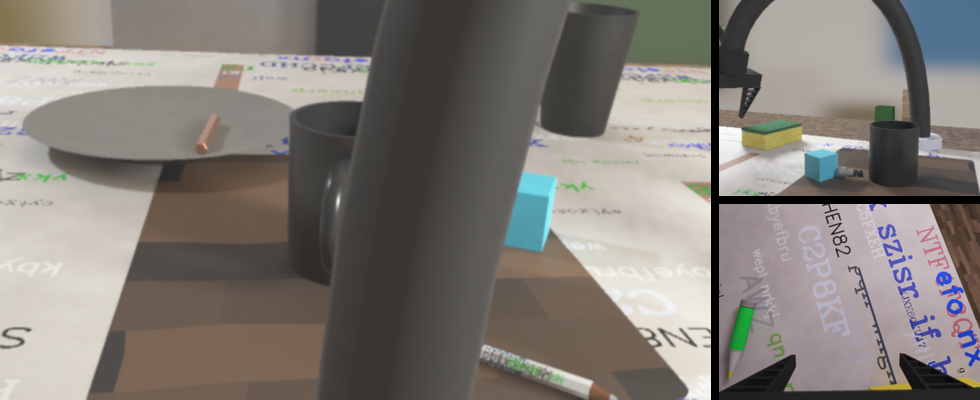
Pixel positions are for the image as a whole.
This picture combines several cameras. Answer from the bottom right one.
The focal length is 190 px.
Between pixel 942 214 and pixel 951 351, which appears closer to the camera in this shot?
pixel 951 351

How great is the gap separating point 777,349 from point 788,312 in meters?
0.044

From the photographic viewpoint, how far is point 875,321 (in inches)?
8.68

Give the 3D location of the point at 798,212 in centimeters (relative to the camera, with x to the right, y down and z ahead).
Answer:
(-6.6, -11.5, 24.3)

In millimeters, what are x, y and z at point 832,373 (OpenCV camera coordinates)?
(-19, 81, 213)

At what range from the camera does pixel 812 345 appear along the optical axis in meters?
0.218

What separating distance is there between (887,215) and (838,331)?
15.8 cm

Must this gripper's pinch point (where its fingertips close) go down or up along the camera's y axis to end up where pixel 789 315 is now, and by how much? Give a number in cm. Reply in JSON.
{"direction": "up", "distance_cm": 3.4}

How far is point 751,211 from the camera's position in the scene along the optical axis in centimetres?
24.4

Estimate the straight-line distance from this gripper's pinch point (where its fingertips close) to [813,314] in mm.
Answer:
81

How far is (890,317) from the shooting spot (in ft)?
0.725

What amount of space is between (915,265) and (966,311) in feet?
0.262

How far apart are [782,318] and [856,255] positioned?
0.385ft

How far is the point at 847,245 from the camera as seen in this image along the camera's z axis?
23.5 cm

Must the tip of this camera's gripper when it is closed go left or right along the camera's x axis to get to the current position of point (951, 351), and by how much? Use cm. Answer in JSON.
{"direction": "right", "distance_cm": 11.7}

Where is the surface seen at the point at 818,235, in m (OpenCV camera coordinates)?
(-0.039, -0.083, 0.238)

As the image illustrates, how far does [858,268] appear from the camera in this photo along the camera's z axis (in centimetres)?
23.0

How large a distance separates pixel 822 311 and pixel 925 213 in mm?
179

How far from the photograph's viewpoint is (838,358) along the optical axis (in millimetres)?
215

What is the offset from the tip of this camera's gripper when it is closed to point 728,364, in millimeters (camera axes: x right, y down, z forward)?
(-138, 22, 54)

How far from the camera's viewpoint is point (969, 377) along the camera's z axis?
0.687ft

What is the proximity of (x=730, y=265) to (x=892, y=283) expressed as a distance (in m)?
0.202

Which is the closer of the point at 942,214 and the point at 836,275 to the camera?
the point at 836,275

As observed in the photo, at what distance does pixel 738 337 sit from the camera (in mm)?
206
